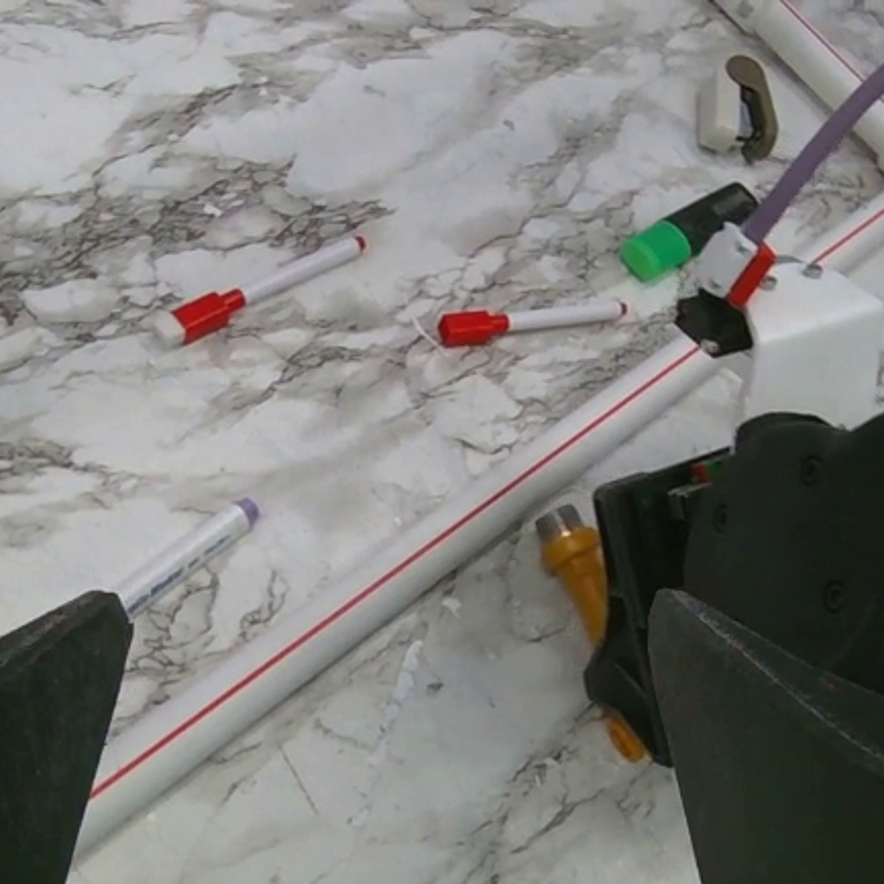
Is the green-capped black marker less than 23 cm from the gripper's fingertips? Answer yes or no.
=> no
